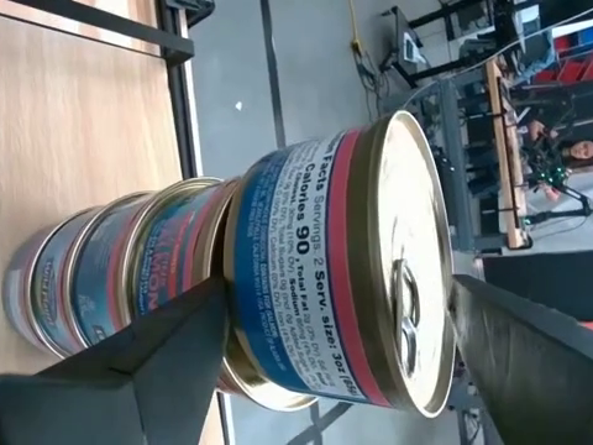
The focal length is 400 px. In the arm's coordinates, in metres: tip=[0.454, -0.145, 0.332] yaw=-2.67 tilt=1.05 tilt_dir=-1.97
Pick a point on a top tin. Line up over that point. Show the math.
Top tin: pixel (336, 265)
Going straight down, the gripper lands at: (49, 304)
Error right in the image ~ -0.018 m, ignoring height (the point only appears right of the landing spot because of the viewpoint)
Error up in the image ~ 0.005 m
Image right, in the arm's axes = (cos(yaw), sin(yaw)) = (cos(-2.67), sin(-2.67)) = (-0.891, -0.454)
Image up, in the arm's axes = (-sin(yaw), cos(yaw)) = (0.454, -0.891)
Move = error right * image right + error up * image up = -0.018 * (-0.891, -0.454) + 0.005 * (0.454, -0.891) = (0.018, 0.004) m
Target = tip + move = (0.454, -0.145) + (0.018, 0.004) = (0.472, -0.141) m
Distance to move = sqrt(0.018**2 + 0.004**2) = 0.018 m
Lined up already (within 0.02 m)? 0.018 < 0.02, so yes
